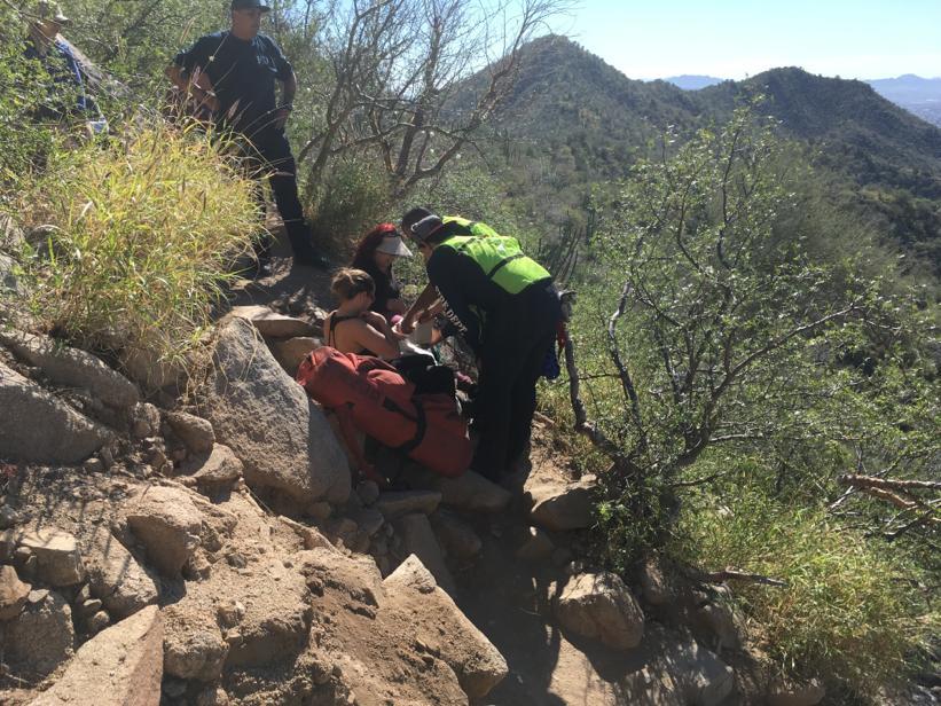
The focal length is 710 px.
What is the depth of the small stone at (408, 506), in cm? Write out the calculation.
Endpoints: (374, 506), (441, 502)
Actual span ≈ 30.2 cm
Apparent span = √((441 − 374)² + (506 − 502)²) = 67 px
Depth = focal length × actual span ÷ apparent span = 710 × 30.2 ÷ 67 = 320.0 cm
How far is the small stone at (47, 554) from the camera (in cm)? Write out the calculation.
Endpoints: (20, 545), (78, 545)
Actual span ≈ 14.2 cm
Apparent span = 78 − 20 = 58 px
Depth = focal length × actual span ÷ apparent span = 710 × 14.2 ÷ 58 = 173.8 cm
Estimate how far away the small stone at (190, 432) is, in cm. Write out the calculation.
Endpoints: (168, 411), (209, 452)
Actual span ≈ 20.9 cm
Apparent span = √((209 − 168)² + (452 − 411)²) = 58 px
Depth = focal length × actual span ÷ apparent span = 710 × 20.9 ÷ 58 = 255.8 cm
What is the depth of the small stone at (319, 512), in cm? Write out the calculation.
Endpoints: (305, 511), (333, 511)
Actual span ≈ 11.5 cm
Apparent span = 333 − 305 = 28 px
Depth = focal length × actual span ÷ apparent span = 710 × 11.5 ÷ 28 = 291.6 cm
